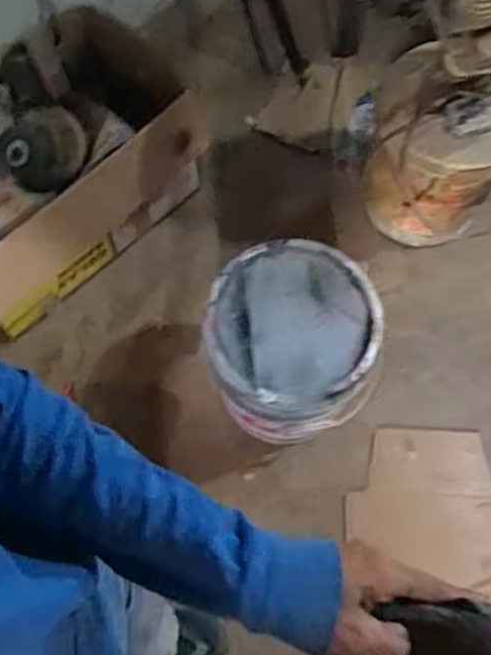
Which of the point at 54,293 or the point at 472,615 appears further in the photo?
the point at 54,293

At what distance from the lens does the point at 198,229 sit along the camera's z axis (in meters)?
1.725

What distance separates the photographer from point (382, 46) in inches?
74.41

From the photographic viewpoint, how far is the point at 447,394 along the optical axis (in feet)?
5.137

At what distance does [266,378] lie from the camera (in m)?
1.204

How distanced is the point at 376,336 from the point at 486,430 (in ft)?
1.540

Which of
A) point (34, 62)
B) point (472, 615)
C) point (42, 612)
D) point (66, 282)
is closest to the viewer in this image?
point (42, 612)

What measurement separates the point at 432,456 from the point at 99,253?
0.847 metres

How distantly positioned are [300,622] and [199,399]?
120.1cm

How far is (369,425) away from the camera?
1564 mm

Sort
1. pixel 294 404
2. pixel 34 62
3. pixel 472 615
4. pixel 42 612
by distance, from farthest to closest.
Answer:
1. pixel 34 62
2. pixel 294 404
3. pixel 472 615
4. pixel 42 612

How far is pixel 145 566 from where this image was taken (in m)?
0.444

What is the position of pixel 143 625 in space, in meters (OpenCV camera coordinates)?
(-0.100, 0.291, 0.715)

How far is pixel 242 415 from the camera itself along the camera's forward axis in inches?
53.22

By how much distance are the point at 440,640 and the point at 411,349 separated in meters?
1.144

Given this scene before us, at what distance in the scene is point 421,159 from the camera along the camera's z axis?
1391mm

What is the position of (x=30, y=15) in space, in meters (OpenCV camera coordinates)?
(-0.441, -0.640, 1.428)

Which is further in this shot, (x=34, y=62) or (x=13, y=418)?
(x=34, y=62)

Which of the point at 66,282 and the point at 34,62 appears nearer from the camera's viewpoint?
the point at 34,62

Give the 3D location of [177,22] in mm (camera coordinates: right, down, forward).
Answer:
(-165, -743, 1710)

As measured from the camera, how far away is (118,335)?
1.653 meters

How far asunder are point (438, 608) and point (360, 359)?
767 millimetres

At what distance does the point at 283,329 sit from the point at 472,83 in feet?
1.759
